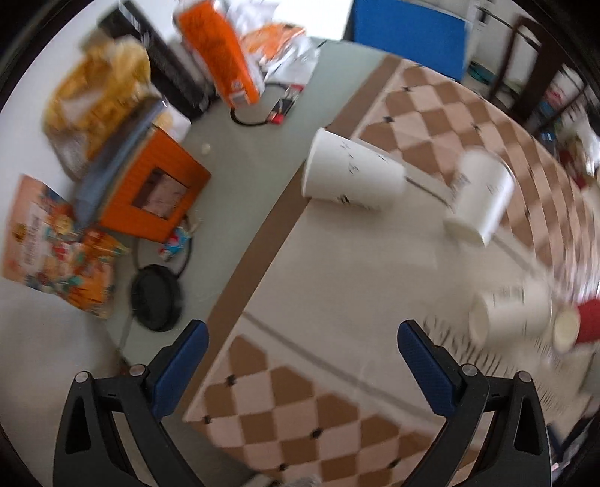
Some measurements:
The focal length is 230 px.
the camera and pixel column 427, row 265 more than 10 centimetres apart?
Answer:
yes
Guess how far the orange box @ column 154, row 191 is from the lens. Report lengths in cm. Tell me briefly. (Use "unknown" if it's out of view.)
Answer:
It's roughly 21.2 centimetres from the lens.
